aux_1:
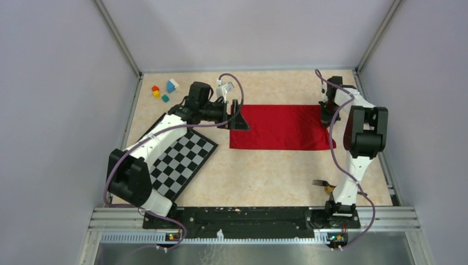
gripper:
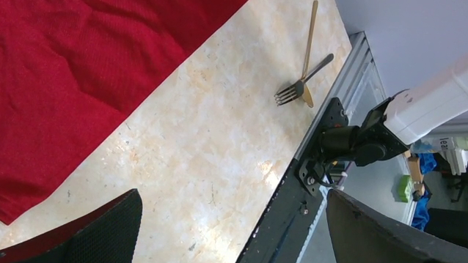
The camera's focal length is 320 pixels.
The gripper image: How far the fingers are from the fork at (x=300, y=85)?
403mm

